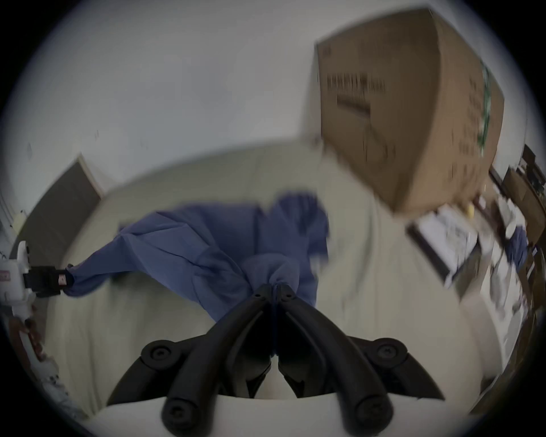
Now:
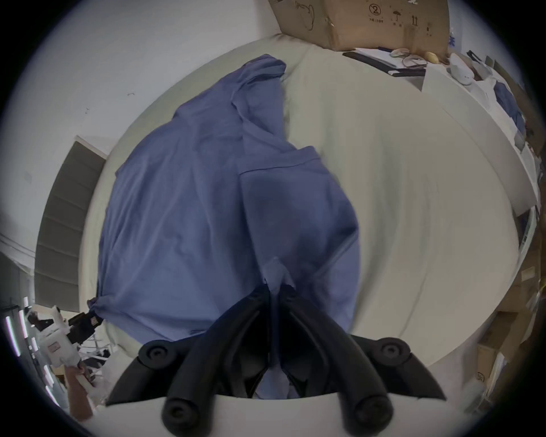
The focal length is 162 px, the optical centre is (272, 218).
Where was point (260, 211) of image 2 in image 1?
out of view
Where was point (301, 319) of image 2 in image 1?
on the gripper
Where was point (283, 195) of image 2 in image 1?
out of view
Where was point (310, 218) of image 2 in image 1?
out of view
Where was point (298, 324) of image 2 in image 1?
on the gripper
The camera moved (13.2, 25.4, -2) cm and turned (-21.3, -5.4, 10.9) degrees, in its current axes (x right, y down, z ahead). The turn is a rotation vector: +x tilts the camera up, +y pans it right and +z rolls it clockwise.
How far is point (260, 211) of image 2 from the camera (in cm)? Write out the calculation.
In image 1: out of view, so can't triangulate
Depth by eye: about 14.5 cm
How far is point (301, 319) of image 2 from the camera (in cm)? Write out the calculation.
In image 1: it moves with the camera, so can't triangulate
Depth by eye: about 6.5 cm
